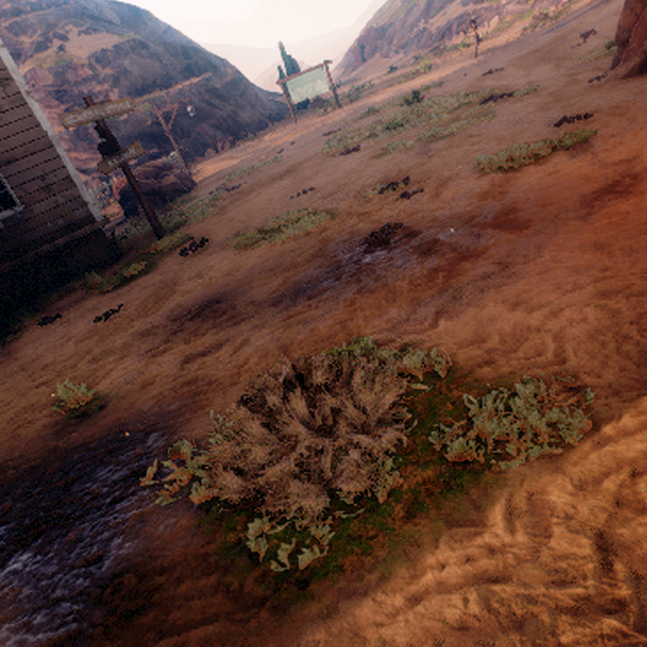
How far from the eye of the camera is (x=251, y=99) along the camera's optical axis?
3709 cm

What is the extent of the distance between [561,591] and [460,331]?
276cm

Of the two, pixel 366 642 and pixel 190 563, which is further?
pixel 190 563

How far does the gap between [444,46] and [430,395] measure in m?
40.2

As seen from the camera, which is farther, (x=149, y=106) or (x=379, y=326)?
(x=149, y=106)

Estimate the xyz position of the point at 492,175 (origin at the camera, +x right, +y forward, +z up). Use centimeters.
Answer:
(260, 888, 219)

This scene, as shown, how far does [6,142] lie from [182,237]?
3838 millimetres

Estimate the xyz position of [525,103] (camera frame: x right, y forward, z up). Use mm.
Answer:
(4589, 13279, 4843)

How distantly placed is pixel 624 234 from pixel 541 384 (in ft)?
8.64

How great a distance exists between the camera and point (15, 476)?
5464 mm

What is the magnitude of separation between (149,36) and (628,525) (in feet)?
190

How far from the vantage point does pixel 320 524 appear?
127 inches

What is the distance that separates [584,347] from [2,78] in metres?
12.7

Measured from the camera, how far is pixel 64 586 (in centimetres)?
361

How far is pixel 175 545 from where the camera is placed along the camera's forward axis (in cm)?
355

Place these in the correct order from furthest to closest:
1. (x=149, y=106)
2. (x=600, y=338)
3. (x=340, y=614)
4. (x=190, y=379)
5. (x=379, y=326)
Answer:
1. (x=149, y=106)
2. (x=190, y=379)
3. (x=379, y=326)
4. (x=600, y=338)
5. (x=340, y=614)

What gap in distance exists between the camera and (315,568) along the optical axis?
2.93m

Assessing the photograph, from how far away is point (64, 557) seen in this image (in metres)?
3.90

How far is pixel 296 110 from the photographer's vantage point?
4068cm

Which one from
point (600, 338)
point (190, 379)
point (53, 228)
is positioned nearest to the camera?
point (600, 338)

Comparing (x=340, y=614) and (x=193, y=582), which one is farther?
(x=193, y=582)

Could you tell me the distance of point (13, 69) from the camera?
12.4 metres

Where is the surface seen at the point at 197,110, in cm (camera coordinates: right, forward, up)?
(-662, 3243, 1105)
